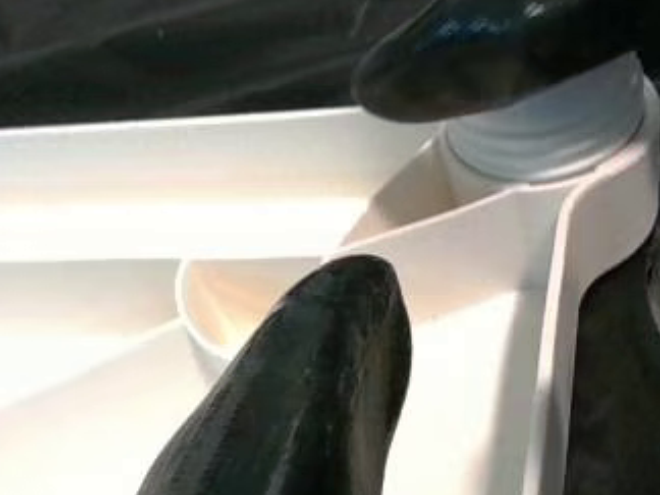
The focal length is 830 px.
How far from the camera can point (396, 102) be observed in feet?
0.530

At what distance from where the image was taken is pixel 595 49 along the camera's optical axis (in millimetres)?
145

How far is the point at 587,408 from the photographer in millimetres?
164

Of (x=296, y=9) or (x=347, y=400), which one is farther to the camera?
(x=296, y=9)

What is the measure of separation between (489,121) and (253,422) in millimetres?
115

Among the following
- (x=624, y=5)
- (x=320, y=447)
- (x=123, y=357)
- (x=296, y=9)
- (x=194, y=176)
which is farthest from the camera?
(x=296, y=9)

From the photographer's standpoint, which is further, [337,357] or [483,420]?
[483,420]

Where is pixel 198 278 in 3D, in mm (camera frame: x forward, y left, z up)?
(182, 27, -6)

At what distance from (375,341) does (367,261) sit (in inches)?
0.59

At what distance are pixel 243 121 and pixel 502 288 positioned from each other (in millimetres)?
80

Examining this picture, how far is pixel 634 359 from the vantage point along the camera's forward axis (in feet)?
0.551

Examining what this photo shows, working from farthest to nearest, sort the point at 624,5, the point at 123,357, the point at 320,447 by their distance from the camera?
the point at 123,357 > the point at 624,5 > the point at 320,447

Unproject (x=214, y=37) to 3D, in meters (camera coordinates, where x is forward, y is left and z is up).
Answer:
(0.305, 0.041, 0.075)

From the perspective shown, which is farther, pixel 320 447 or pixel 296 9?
pixel 296 9

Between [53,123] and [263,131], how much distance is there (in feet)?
0.390

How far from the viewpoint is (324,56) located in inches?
11.15

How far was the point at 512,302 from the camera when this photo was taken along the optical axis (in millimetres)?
176

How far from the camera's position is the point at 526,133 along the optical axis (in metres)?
0.166

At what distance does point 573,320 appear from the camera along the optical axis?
16.0cm

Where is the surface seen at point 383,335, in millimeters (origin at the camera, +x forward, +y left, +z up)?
(88, -6, -9)

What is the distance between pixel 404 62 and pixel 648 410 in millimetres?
83

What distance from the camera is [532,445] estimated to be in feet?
0.431
